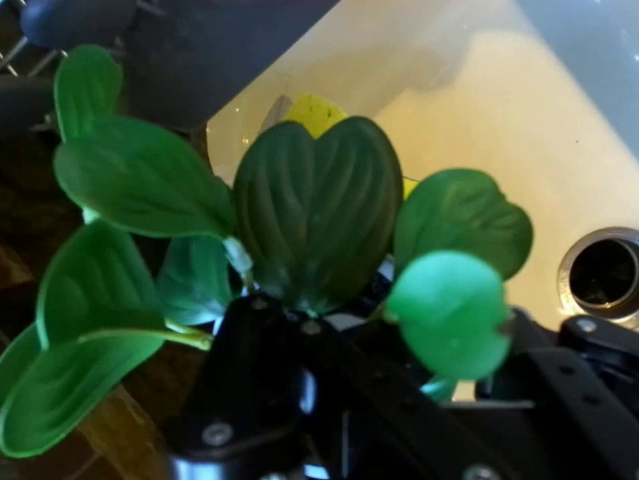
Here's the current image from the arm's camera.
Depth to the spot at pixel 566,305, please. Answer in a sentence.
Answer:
The distance from the camera to the spot at pixel 566,305 is 0.512 m.
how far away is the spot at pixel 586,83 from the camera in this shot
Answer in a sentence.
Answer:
The spot at pixel 586,83 has a depth from the camera of 0.465 m.
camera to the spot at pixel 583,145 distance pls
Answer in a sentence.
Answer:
The distance between the lens and the spot at pixel 583,145 is 0.478 m.
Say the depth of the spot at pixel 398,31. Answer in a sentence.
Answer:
From the lens, the spot at pixel 398,31 is about 0.479 m away.
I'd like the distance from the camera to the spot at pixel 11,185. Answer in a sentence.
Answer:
In camera coordinates, the spot at pixel 11,185 has a depth of 0.373 m.
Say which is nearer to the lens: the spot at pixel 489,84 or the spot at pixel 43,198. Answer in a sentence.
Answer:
Between the spot at pixel 489,84 and the spot at pixel 43,198, the one that comes first in depth is the spot at pixel 43,198.
